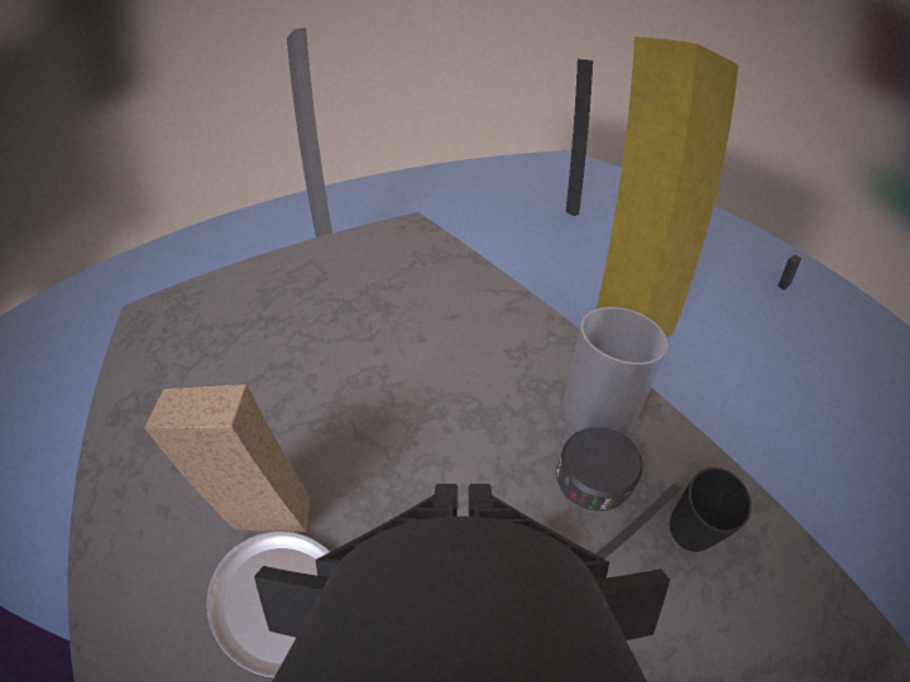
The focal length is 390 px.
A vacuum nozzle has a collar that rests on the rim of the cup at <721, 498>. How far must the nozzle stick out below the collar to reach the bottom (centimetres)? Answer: 5.6 cm.
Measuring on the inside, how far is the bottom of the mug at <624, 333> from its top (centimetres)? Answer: 10.9 cm.
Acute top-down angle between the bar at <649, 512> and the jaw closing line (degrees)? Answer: 33 degrees.
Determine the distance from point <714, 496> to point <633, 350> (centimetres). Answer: 19.0 cm.
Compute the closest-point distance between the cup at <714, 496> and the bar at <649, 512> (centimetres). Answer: 1.1 cm.
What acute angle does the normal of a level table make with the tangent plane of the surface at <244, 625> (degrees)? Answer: 90 degrees.
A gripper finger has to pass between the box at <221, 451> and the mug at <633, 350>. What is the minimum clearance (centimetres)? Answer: 29.3 cm.
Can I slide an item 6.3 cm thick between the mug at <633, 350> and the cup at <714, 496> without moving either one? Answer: Yes.
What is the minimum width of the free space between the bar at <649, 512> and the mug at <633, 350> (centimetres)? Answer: 8.2 cm.
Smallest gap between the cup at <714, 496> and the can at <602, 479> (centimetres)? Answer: 4.6 cm.
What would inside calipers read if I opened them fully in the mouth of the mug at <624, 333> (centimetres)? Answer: 8.8 cm.
